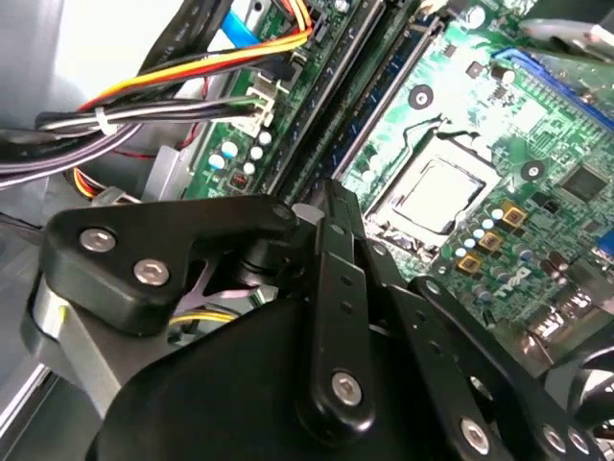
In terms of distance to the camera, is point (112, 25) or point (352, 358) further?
point (112, 25)

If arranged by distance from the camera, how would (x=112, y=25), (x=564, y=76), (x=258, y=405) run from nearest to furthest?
(x=258, y=405)
(x=564, y=76)
(x=112, y=25)

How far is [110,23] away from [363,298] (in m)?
0.180

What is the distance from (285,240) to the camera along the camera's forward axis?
0.114m

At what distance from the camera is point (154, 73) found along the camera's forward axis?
12.6 centimetres

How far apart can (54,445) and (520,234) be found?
0.373 metres

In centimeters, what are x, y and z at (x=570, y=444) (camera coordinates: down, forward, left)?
(4.7, 8.1, -5.7)

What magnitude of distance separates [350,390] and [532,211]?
0.193 metres

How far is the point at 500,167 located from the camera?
197 millimetres

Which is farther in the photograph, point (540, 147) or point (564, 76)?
point (540, 147)

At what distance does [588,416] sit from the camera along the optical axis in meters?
0.185

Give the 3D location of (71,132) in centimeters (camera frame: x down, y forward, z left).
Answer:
(-3.3, 13.1, 8.1)

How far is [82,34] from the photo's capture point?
18.3 centimetres

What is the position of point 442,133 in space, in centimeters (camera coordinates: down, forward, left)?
(-4.7, 18.7, -6.8)

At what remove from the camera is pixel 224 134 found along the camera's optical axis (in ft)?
0.611

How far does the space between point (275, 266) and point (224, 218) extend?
22 millimetres

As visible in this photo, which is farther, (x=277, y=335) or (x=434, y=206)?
(x=434, y=206)

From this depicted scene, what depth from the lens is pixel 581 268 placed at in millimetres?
230

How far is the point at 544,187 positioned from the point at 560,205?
16 mm

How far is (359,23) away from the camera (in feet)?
0.499

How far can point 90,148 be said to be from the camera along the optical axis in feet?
0.458

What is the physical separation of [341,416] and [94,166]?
20.5cm

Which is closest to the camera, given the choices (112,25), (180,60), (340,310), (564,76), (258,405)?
(258,405)
